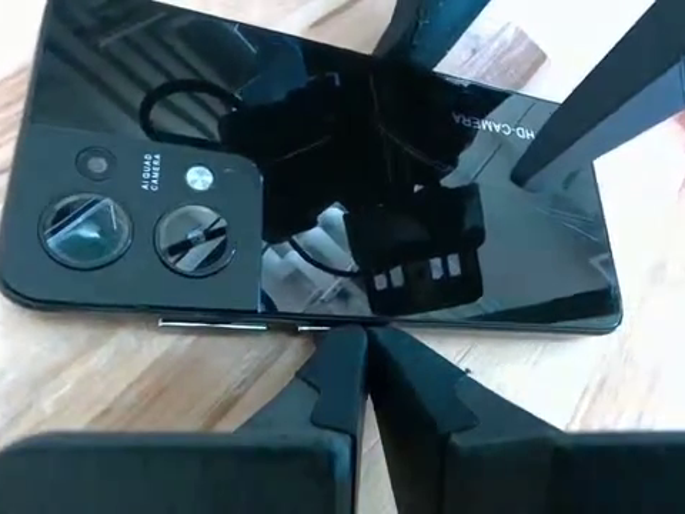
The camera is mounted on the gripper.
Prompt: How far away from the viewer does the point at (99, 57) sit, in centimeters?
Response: It's 10.5 centimeters away.

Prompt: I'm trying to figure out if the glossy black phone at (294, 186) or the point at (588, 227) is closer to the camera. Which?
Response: The nearer one is the glossy black phone at (294, 186).

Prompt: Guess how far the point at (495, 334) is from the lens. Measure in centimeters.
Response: 12.2 centimeters.

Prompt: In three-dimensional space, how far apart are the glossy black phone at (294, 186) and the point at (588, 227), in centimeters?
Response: My estimate is 8.9 centimeters.

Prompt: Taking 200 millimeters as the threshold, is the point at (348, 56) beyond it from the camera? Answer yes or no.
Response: no

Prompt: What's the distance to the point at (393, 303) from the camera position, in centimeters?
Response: It's about 11.0 centimeters away.

